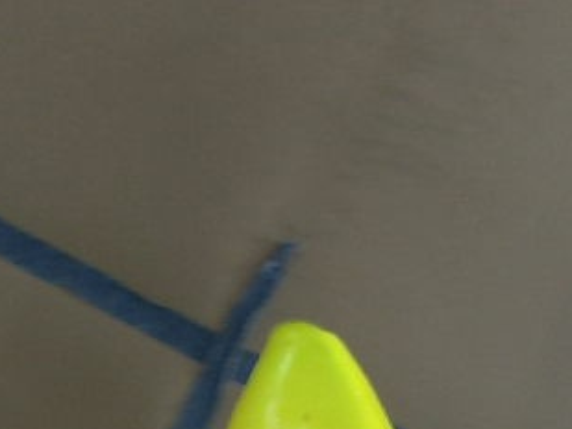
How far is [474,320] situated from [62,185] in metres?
0.129

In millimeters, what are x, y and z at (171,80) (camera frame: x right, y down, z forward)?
(-34, -40, 256)

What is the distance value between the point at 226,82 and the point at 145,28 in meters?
0.029

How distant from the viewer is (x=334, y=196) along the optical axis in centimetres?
26.1

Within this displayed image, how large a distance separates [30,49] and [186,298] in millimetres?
86

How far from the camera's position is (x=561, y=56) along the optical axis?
0.283 m

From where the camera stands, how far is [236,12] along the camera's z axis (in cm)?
26.3

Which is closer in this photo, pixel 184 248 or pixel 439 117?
pixel 184 248

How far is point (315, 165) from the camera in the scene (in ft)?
0.856

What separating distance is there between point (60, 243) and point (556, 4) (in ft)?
0.573

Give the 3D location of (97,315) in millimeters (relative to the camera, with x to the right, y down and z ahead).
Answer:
(-54, 29, 242)

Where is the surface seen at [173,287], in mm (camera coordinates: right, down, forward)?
(-33, 21, 247)

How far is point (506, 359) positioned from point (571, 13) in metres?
0.114

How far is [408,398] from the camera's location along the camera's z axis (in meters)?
0.256

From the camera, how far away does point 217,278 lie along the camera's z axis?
0.820 ft

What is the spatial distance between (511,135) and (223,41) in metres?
0.095

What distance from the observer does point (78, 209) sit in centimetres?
24.5

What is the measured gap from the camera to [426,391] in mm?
257

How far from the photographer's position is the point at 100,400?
238 millimetres
